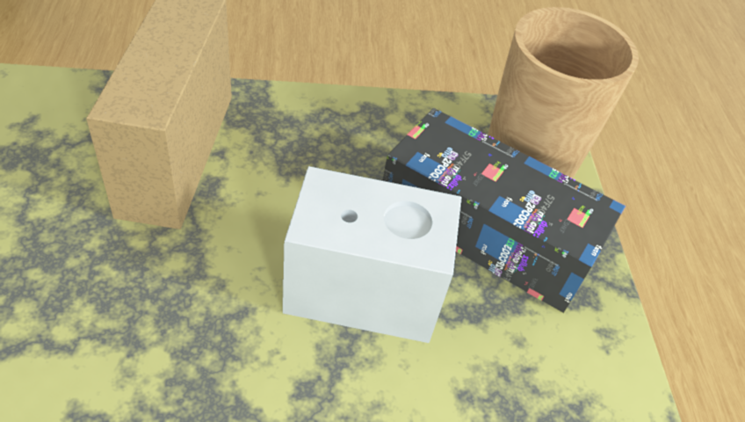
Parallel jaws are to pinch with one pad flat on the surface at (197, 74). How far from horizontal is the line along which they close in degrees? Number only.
1

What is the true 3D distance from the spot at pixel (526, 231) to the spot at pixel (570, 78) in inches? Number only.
4

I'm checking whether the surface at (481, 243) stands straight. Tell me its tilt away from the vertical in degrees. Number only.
0

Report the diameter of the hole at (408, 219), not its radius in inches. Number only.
1

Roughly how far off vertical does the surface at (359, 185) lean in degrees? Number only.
90

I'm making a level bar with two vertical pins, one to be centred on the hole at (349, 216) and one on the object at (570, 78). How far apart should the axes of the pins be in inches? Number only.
8

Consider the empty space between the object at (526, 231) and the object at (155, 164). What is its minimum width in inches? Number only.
5

